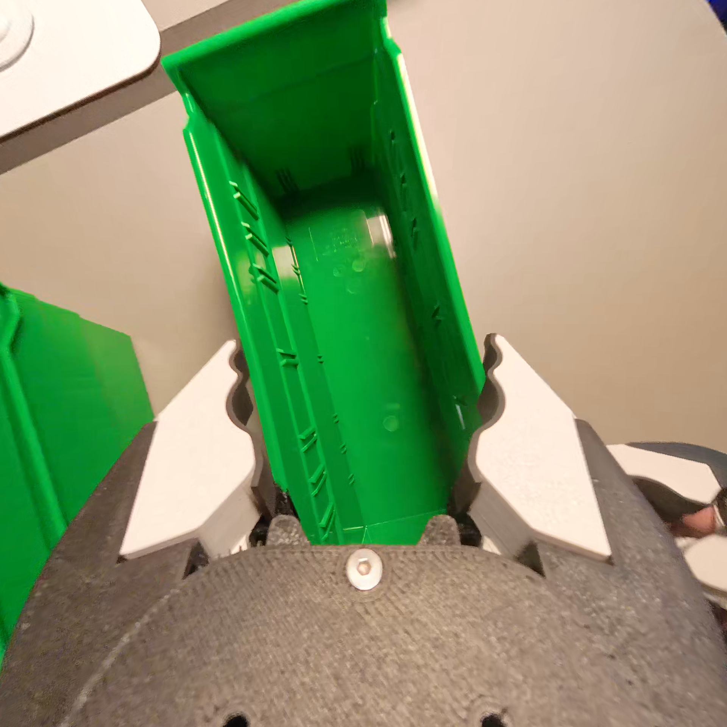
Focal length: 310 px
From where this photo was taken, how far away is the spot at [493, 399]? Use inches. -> 3.7 in or so.
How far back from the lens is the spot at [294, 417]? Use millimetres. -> Looks like 146 mm.
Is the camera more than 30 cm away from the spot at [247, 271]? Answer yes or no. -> No.
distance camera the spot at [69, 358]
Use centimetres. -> 15.8 cm.
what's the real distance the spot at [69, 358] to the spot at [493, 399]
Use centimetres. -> Approximately 20.3 cm.
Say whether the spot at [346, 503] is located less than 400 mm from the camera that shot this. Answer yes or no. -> Yes.
